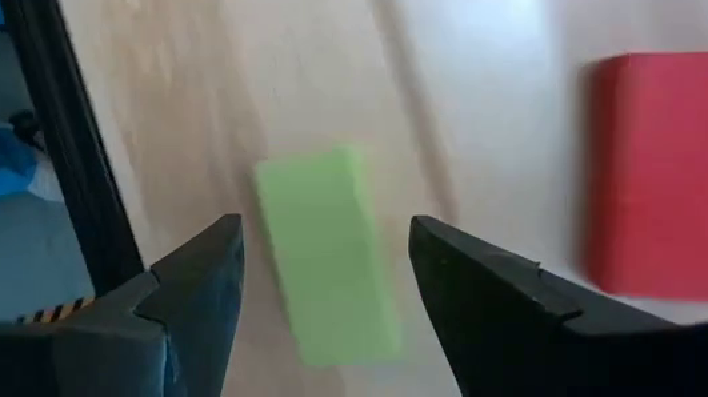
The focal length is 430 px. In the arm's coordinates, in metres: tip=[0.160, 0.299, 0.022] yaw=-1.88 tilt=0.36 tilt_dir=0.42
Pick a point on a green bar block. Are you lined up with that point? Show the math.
Green bar block: pixel (327, 255)
Where the gripper would land: (345, 221)
Error right in the image ≈ -0.005 m
Error up in the image ≈ -0.010 m
Image right, in the arm's axes = (cos(yaw), sin(yaw)) = (cos(-1.88), sin(-1.88)) = (-0.304, -0.953)
Image up, in the arm's axes = (-sin(yaw), cos(yaw)) = (0.953, -0.304)
Move = error right × image right + error up × image up = -0.005 × (-0.304, -0.953) + (-0.010) × (0.953, -0.304) = (-0.008, 0.008) m
Target = tip + move = (0.160, 0.299) + (-0.008, 0.008) = (0.152, 0.307) m
Distance to move = √((-0.008)² + 0.008²) = 0.011 m
Lined up (within 0.02 m)? 0.011 < 0.02, so yes
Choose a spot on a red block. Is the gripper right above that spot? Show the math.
Red block: pixel (650, 173)
Where the gripper would land: (345, 221)
Error right in the image ≈ 0.078 m
Error up in the image ≈ 0.015 m
Image right, in the arm's axes = (cos(yaw), sin(yaw)) = (cos(-1.88), sin(-1.88)) = (-0.304, -0.953)
Image up, in the arm's axes = (-sin(yaw), cos(yaw)) = (0.953, -0.304)
Move = error right × image right + error up × image up = 0.078 × (-0.304, -0.953) + 0.015 × (0.953, -0.304) = (-0.009, -0.079) m
Target = tip + move = (0.160, 0.299) + (-0.009, -0.079) = (0.151, 0.220) m
Distance to move = √((-0.009)² + (-0.079)²) = 0.080 m
Lined up (within 0.02 m)? 0.080 ≥ 0.02, so no
